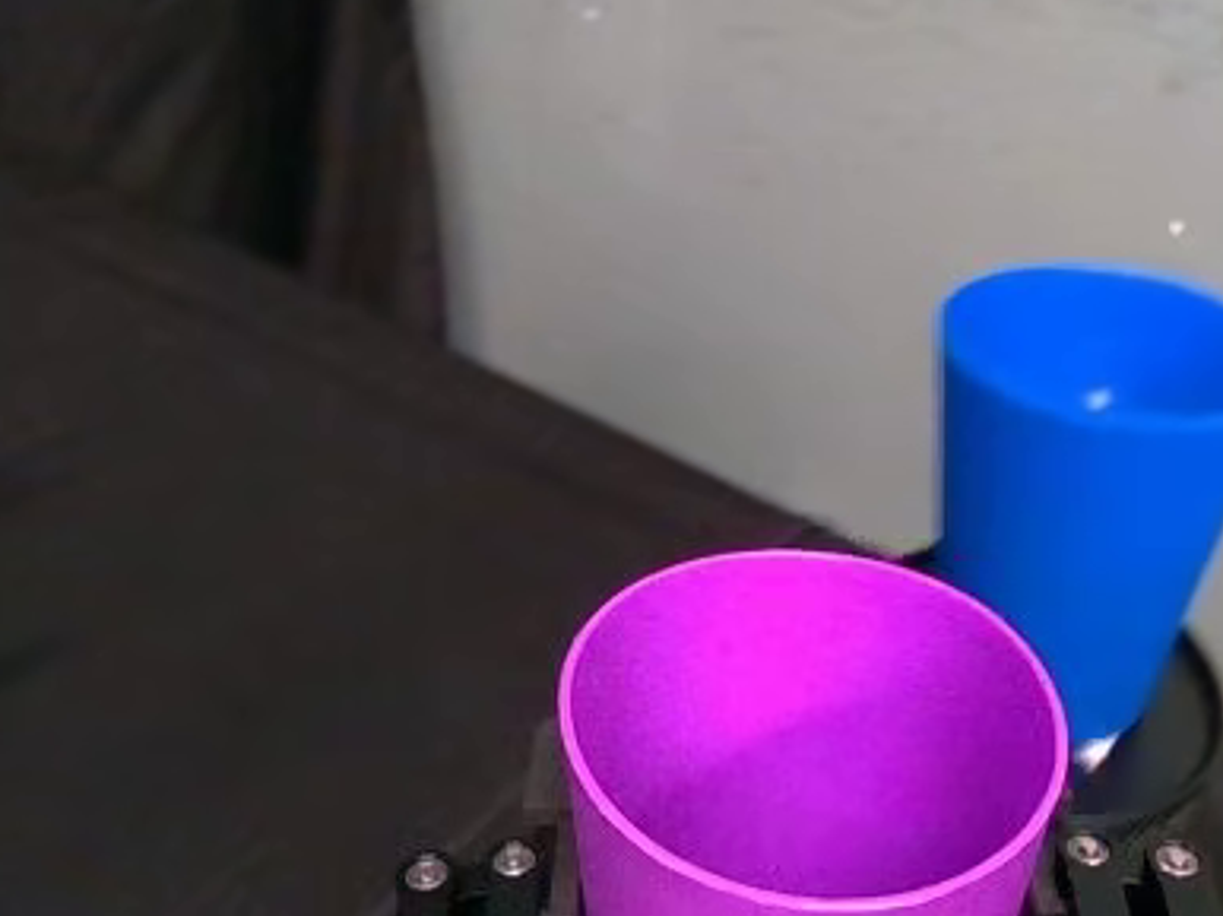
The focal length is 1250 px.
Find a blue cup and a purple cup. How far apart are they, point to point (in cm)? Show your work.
Blue cup: pixel (1120, 502), depth ≈ 21.0 cm
Purple cup: pixel (787, 698), depth ≈ 15.4 cm
Difference across the image ≈ 6.3 cm
Depth difference = 21.0 − 15.4 = 5.6 cm
Straight-line distance = √(difference across the image² + depth difference²) = √(6.3² + 5.6²) = 8.4 cm
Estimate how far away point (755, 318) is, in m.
0.835
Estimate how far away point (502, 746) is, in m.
0.369
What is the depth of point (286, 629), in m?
0.409
